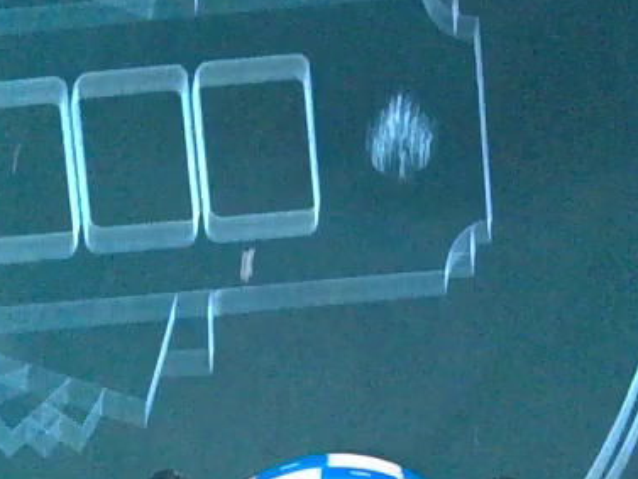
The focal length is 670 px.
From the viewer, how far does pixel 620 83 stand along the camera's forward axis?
0.19m

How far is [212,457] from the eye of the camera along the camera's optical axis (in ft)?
0.64

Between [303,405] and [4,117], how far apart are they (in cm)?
12.1

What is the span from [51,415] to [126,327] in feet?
0.12

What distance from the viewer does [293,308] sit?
0.20 meters

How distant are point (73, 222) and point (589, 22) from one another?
161mm

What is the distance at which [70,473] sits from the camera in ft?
0.64

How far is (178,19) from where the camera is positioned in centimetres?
19.5

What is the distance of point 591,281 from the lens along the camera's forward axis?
7.61 inches

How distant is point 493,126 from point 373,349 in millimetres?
74

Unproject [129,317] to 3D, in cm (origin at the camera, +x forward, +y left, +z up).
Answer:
(19.5, 5.6, -2.3)

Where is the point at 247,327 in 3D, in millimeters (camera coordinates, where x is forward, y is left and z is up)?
(195, 21, -26)

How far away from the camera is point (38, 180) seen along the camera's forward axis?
0.20 metres

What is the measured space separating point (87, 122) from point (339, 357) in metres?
0.10

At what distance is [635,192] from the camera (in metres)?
0.19

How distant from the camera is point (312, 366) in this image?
195 mm

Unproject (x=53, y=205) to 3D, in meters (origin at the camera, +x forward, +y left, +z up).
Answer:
(0.195, 0.078, 0.010)

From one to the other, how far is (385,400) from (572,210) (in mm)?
78
